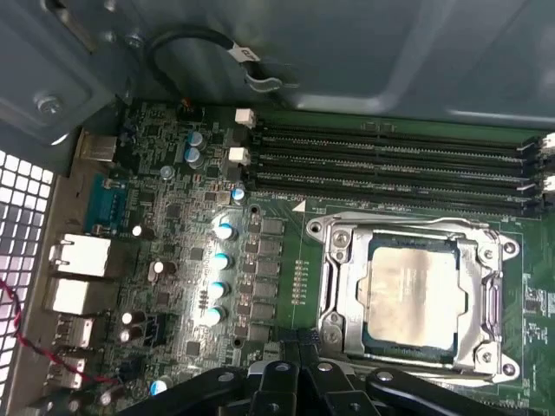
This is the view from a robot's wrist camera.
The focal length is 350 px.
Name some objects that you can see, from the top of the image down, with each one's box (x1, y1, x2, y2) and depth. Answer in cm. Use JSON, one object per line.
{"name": "black cable", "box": [145, 24, 286, 107], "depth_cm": 16.1}
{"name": "green motherboard", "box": [98, 101, 555, 414], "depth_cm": 17.6}
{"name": "black memory slot", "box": [258, 125, 538, 159], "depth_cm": 16.9}
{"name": "silver cylindrical capacitor", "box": [187, 131, 207, 151], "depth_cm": 18.2}
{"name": "black memory slot", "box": [253, 142, 529, 178], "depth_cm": 17.3}
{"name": "silver cylindrical capacitor", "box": [184, 147, 204, 169], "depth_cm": 18.0}
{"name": "black memory slot", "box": [257, 160, 541, 198], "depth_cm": 17.7}
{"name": "silver cylindrical capacitor", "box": [160, 166, 175, 180], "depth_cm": 18.6}
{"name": "black memory slot", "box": [251, 178, 540, 216], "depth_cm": 17.2}
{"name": "silver cylindrical capacitor", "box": [232, 187, 246, 205], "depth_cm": 17.4}
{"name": "silver cylindrical capacitor", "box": [214, 223, 237, 241], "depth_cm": 17.2}
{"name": "silver cylindrical capacitor", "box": [132, 224, 155, 241], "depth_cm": 17.2}
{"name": "silver cylindrical capacitor", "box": [212, 252, 233, 270], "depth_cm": 16.9}
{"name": "silver cylindrical capacitor", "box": [153, 261, 177, 274], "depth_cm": 16.7}
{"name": "silver cylindrical capacitor", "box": [207, 281, 230, 300], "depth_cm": 16.6}
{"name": "silver cylindrical capacitor", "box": [204, 306, 227, 327], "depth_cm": 16.4}
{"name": "silver cylindrical capacitor", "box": [121, 310, 147, 325], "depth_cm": 16.4}
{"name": "silver cylindrical capacitor", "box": [119, 326, 144, 343], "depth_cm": 16.2}
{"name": "silver cylindrical capacitor", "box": [99, 385, 126, 406], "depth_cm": 16.3}

